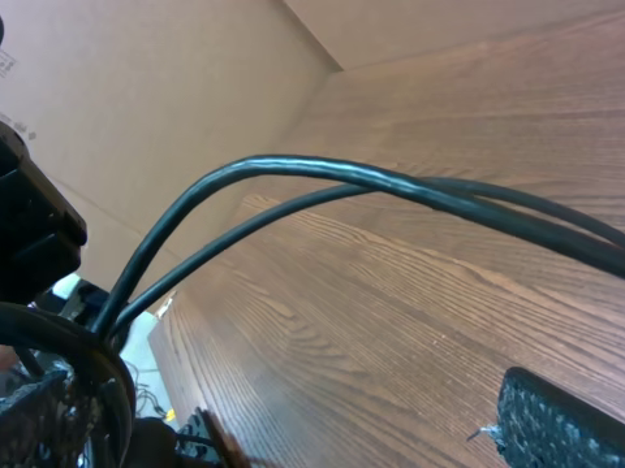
Which is closer to the camera if you compare point (576, 278) and point (541, 85)?
=> point (576, 278)
Is point (238, 434) out past 26 cm from the camera? Reply YES or NO.
=> YES
What distance separates point (272, 193) from the camera? A rough figure will do.
=> 93 cm
Is it the case that point (482, 407) lies farther from the camera than point (207, 303)? Reply YES or NO.
=> NO
Find the depth of point (546, 423). A rough figure will do.
=> 8 cm
